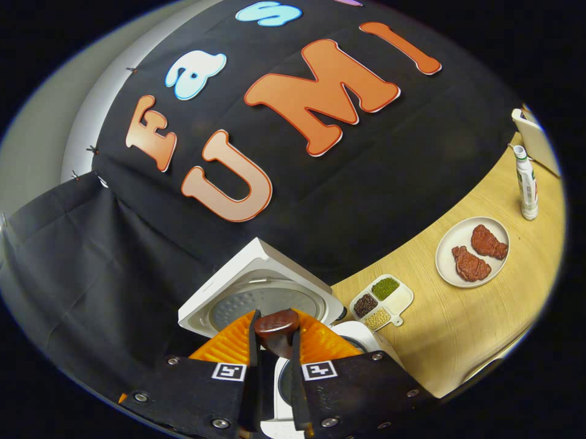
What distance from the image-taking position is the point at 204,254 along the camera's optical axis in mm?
877

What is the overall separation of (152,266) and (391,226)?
0.984 meters

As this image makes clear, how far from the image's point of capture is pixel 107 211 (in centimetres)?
66.9

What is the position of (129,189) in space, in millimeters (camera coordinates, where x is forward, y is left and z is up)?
(760, 838, 184)

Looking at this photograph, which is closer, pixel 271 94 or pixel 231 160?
pixel 271 94

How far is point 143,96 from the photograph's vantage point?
503mm

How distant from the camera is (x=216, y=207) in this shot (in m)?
0.734

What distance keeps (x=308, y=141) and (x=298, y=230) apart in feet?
1.143

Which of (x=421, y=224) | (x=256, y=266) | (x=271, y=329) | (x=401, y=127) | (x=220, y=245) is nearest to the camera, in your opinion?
(x=271, y=329)

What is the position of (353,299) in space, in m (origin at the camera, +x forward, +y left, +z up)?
(0.515, -0.182, -0.259)

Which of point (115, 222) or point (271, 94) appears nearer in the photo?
point (271, 94)

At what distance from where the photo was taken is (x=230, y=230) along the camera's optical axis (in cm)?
79.7

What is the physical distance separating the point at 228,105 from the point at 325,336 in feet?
2.222

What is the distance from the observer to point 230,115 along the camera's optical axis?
529 millimetres

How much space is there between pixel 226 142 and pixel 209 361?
0.657m

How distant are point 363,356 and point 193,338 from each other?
831 mm

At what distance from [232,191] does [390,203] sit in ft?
1.775

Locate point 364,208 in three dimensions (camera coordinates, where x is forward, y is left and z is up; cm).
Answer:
(61.4, -23.3, 4.2)

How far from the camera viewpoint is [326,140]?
1.723ft

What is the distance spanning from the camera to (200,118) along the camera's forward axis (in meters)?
0.546

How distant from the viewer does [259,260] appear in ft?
0.745

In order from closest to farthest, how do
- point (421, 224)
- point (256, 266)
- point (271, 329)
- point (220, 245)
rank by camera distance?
point (271, 329) < point (256, 266) < point (421, 224) < point (220, 245)

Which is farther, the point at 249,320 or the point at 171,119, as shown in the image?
the point at 171,119
